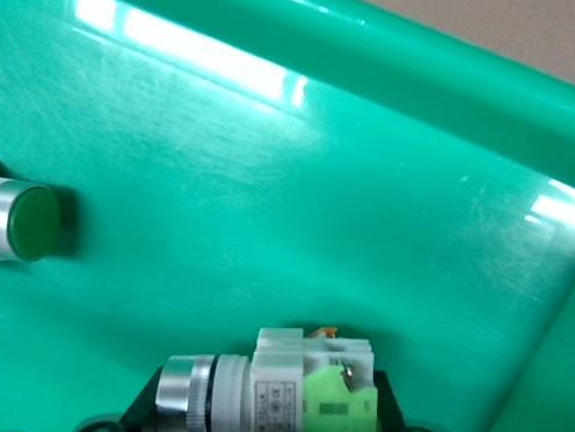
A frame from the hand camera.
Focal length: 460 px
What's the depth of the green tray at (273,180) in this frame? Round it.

6 in.

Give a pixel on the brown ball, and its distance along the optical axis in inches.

Brown ball not found.

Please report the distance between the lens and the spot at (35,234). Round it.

6 in.

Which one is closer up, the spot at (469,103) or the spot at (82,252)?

The spot at (469,103).

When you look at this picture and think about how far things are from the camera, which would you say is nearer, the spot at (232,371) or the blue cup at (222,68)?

Not found.

